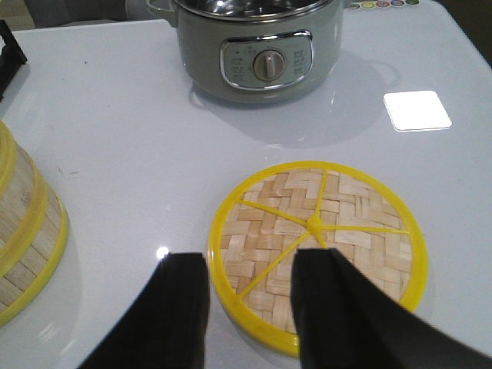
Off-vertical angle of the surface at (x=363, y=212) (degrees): 76
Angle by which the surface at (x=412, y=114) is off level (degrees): 0
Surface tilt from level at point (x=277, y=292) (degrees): 13
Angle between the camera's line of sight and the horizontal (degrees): 51
